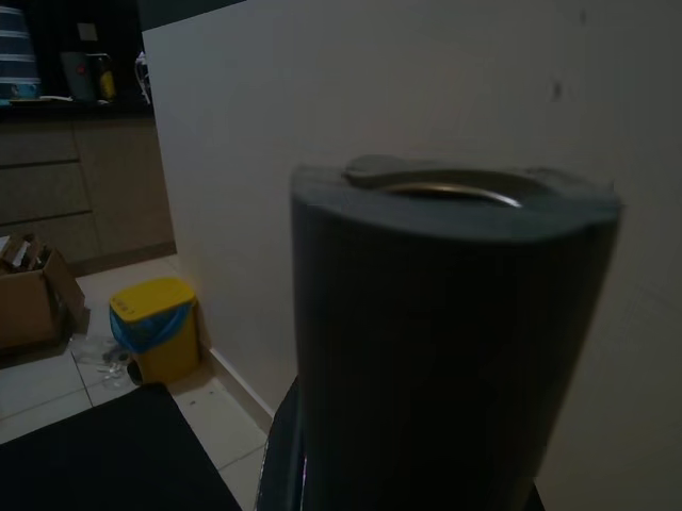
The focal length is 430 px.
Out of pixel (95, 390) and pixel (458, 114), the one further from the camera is pixel (95, 390).
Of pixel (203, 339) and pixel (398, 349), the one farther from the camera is pixel (203, 339).
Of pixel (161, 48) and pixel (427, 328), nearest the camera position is pixel (427, 328).
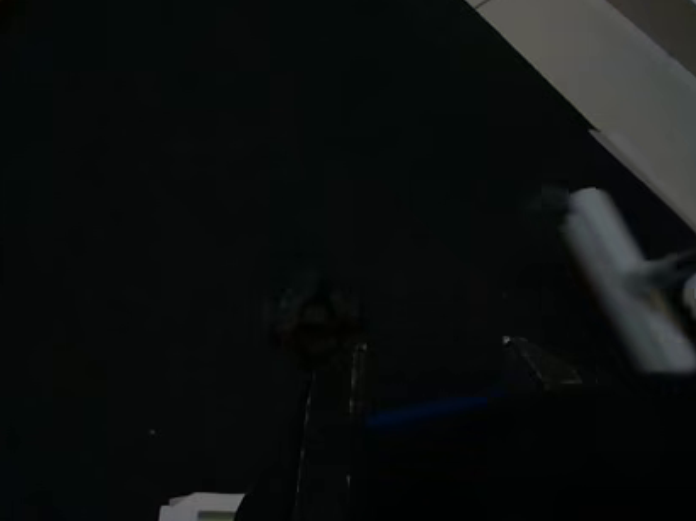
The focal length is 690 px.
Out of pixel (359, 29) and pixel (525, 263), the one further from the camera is pixel (359, 29).
